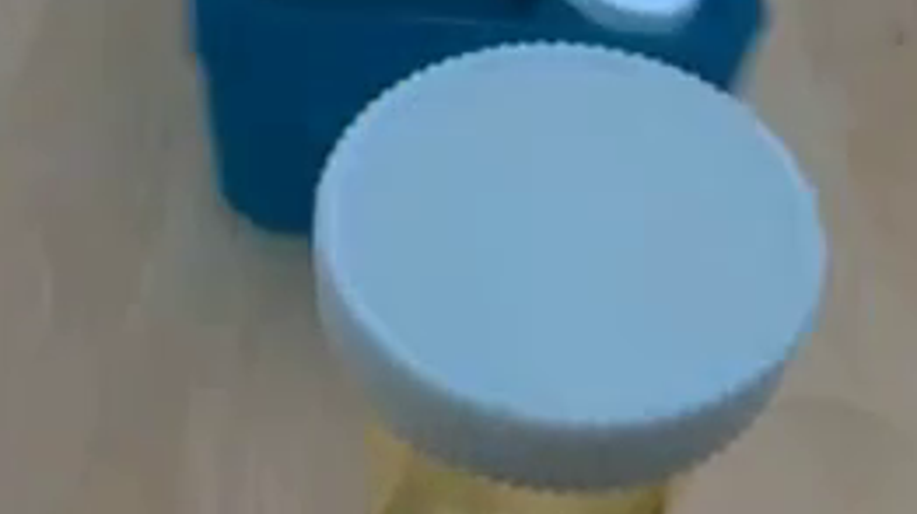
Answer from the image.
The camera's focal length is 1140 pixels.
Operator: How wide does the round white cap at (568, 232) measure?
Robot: 0.026m
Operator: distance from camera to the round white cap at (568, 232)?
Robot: 0.059m
